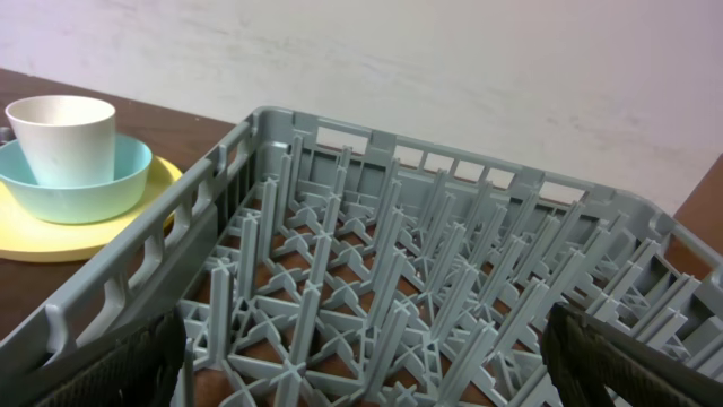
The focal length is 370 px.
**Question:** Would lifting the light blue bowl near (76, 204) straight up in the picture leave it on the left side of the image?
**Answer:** Yes

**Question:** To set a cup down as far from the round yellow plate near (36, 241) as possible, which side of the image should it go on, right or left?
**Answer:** Right

